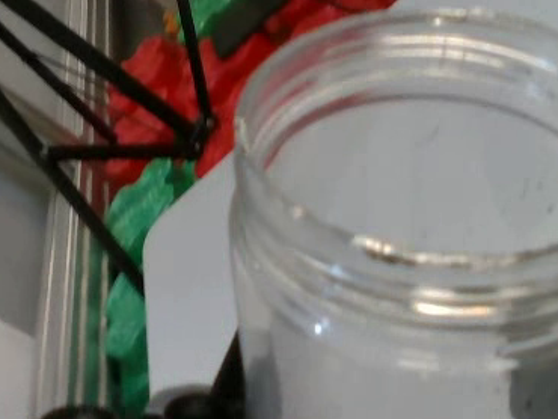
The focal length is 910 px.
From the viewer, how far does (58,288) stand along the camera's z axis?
950mm

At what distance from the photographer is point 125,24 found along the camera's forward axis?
1555mm

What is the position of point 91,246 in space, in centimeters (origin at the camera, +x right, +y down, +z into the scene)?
(-20.9, 4.1, 100.6)

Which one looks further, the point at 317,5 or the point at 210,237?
the point at 317,5

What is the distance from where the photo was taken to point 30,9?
0.851 metres

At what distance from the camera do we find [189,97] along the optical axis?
106.9cm

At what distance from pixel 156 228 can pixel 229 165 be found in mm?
96

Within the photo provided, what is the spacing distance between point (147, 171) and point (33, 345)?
23.7cm

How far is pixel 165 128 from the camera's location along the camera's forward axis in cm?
103.4

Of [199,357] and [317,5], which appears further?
[317,5]

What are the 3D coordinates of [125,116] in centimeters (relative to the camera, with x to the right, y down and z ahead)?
(-19.6, -11.9, 115.5)

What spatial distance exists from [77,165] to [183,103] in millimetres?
152

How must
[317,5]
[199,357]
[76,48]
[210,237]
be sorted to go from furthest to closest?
[317,5] > [76,48] > [210,237] > [199,357]

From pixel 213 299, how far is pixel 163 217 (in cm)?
15.0

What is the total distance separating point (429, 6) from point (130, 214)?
43.3 centimetres

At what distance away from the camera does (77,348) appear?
872 mm

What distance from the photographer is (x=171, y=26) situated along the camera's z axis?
1434mm

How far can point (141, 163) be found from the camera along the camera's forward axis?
1.055 meters

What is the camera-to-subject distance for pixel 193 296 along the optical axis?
0.734 metres

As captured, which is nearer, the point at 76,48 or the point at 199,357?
the point at 199,357

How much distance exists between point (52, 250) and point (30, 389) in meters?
0.183

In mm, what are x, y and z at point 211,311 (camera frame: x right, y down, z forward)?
(-52, 79, 706)

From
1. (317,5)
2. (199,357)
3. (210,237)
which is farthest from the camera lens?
(317,5)
